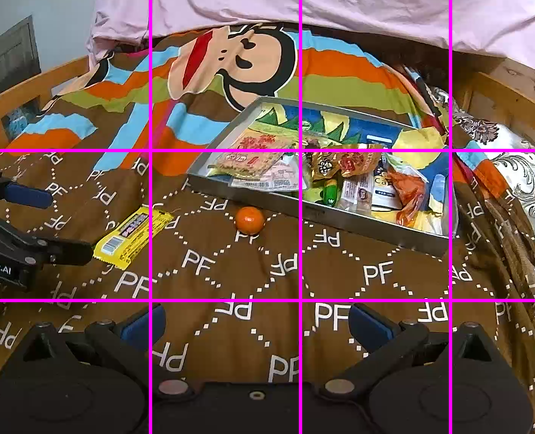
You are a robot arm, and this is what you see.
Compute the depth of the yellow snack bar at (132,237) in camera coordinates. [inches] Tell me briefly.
11.5 in.

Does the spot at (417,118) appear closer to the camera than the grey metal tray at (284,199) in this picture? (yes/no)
No

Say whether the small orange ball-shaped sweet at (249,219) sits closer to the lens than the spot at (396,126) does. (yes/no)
Yes

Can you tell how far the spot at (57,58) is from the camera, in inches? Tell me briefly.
Roughly 37.4 in from the viewpoint.

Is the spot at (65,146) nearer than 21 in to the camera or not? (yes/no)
Yes

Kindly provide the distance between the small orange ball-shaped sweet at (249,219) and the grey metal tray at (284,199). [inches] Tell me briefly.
Estimated: 1.8 in.

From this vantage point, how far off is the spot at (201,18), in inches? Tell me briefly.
It's 25.2 in away.

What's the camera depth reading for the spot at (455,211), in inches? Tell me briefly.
It's roughly 11.6 in from the lens.

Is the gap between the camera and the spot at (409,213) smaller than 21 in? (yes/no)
Yes

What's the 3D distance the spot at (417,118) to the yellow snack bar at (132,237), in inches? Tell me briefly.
They're about 20.9 in apart.

